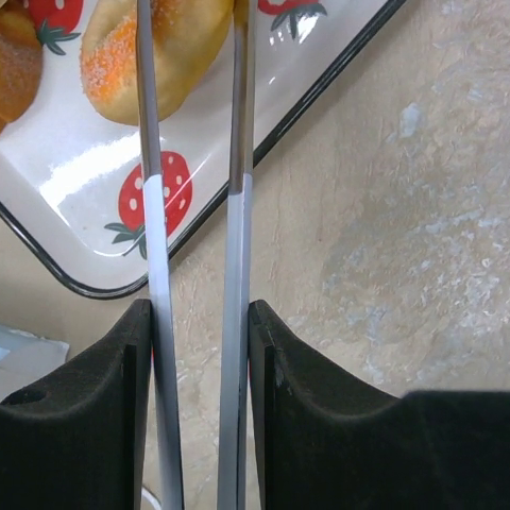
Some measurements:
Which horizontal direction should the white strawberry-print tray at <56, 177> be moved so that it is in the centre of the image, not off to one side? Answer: right
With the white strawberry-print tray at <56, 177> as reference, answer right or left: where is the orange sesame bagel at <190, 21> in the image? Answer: right
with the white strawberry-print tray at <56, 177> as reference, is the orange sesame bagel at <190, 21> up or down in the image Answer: up
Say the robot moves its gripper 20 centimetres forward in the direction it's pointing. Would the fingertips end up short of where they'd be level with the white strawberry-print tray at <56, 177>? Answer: no
